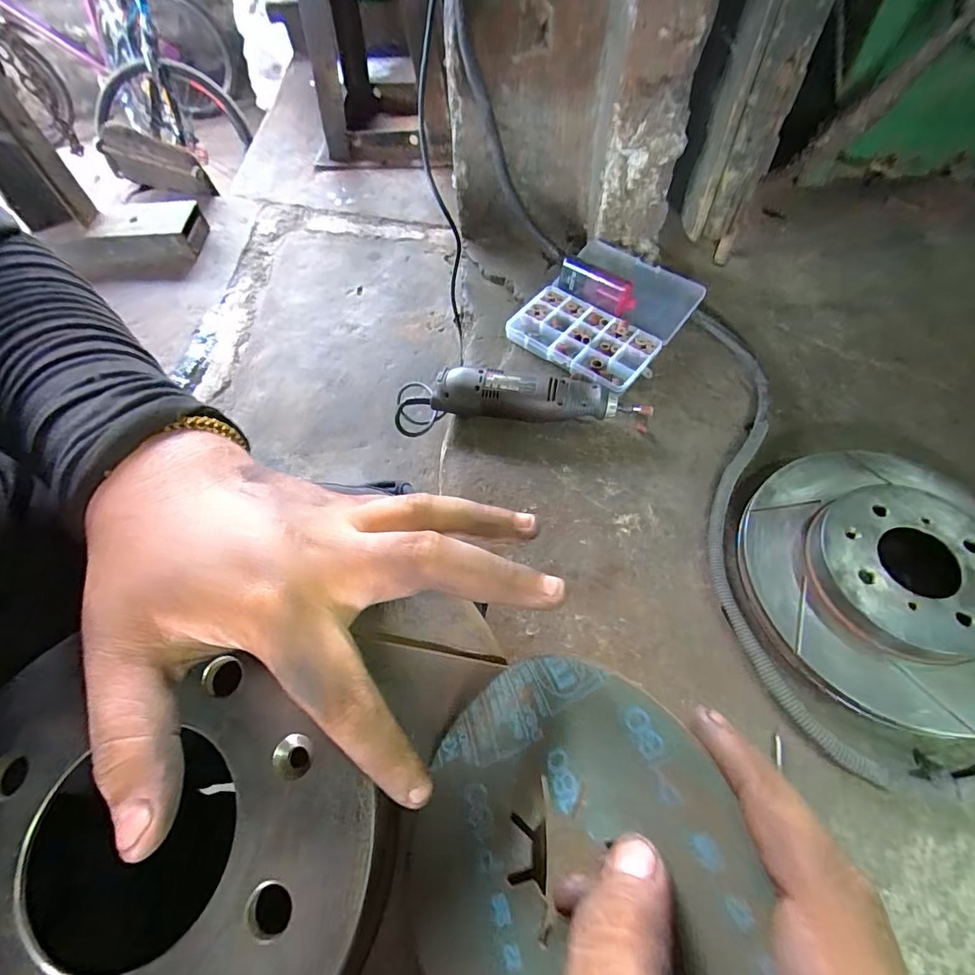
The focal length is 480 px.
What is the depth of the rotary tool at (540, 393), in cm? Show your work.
Edge pixels: (432, 390), (651, 407)
Real size across the view ≈ 24.5 cm
Size in pixels = √((651 − 432)² + (407 − 390)²) = 220 px
Distance from the camera = focal length × real size / size in pixels = 480 × 24.5 / 220 = 53.5 cm
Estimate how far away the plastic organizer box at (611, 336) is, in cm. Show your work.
Edge pixels: (506, 336), (705, 289)
Real size across the view ≈ 25.8 cm
Size in pixels = √((705 − 506)² + (336 − 289)²) = 204 px
Distance from the camera = focal length × real size / size in pixels = 480 × 25.8 / 204 = 60.7 cm
